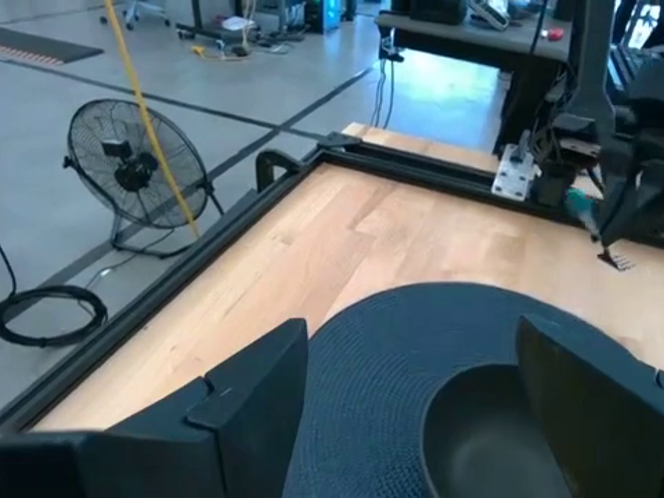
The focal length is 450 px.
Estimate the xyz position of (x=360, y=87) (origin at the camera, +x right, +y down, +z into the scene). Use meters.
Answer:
(0.234, -1.301, 3.614)

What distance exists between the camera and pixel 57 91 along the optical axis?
3310 mm

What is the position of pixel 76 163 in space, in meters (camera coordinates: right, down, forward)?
(-0.988, -0.331, 1.816)

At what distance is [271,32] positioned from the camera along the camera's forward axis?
452.2 centimetres

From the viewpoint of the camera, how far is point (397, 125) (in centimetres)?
300.9

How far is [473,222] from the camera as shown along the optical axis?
2.062ft

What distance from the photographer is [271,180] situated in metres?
0.72

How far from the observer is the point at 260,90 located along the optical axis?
136.79 inches

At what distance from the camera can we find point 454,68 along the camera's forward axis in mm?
4061

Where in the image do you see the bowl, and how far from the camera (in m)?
(502,429), 0.343 m

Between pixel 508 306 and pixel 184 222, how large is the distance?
1.61 m

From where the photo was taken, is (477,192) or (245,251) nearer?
(245,251)

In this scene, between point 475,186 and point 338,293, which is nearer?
point 338,293

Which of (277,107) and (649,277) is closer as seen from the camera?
(649,277)

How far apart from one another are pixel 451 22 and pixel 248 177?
1616 mm

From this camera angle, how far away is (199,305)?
49.1cm

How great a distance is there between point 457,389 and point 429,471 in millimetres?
66

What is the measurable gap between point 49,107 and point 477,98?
3050 mm
